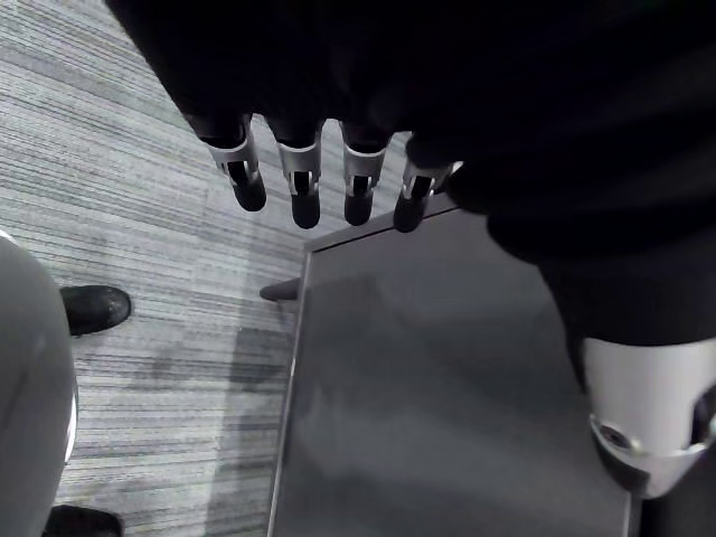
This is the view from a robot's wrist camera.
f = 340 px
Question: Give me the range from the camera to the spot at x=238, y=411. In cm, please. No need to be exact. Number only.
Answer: 61

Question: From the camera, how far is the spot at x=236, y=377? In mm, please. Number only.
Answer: 612

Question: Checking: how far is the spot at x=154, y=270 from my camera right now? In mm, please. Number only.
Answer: 551

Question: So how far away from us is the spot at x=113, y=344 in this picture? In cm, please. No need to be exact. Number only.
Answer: 52

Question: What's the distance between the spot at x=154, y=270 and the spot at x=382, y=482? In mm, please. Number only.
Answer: 497

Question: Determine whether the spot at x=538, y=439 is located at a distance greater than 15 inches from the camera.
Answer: No

